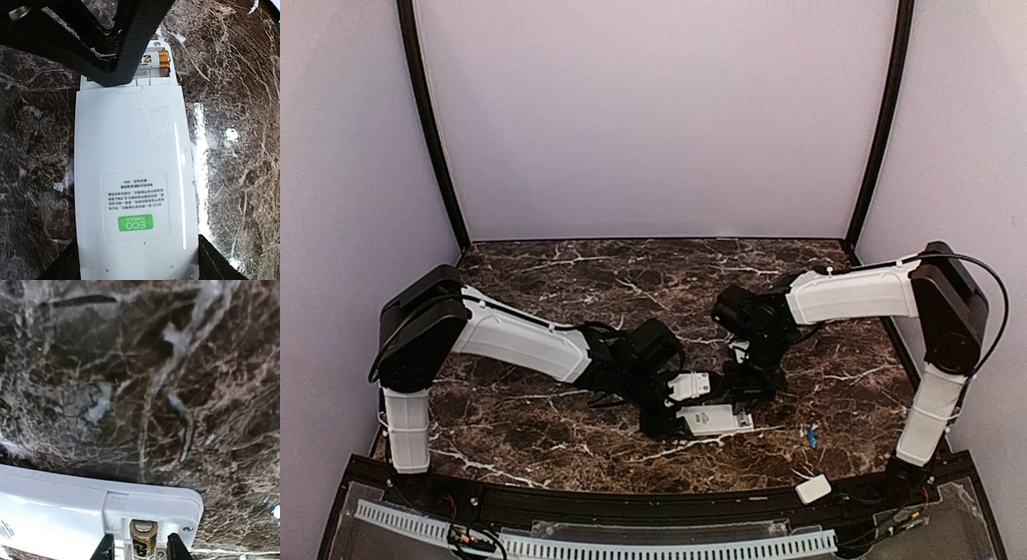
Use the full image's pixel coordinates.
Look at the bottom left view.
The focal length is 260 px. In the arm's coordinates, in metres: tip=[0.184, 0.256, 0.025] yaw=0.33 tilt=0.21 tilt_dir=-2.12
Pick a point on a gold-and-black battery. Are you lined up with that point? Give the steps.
Gold-and-black battery: at (144, 549)
Where the gripper would land: (140, 544)
Gap right in the picture ≈ 0.002 m
Gap up in the picture ≈ -0.002 m
Picture right, in the arm's axes = (cos(yaw), sin(yaw)) = (cos(0.33), sin(0.33)) = (0.946, 0.324)
Picture up, in the arm's axes = (-sin(yaw), cos(yaw)) = (-0.324, 0.946)
Move = gap right × picture right + gap up × picture up = 0.002 × (0.946, 0.324) + (-0.002) × (-0.324, 0.946) = (0.003, -0.001) m
Target = tip + move = (0.184, 0.256) + (0.003, -0.001) = (0.187, 0.255) m
Distance to move = √(0.003² + (-0.001)²) = 0.003 m
Lined up (within 0.02 m)? 0.003 < 0.02, so yes
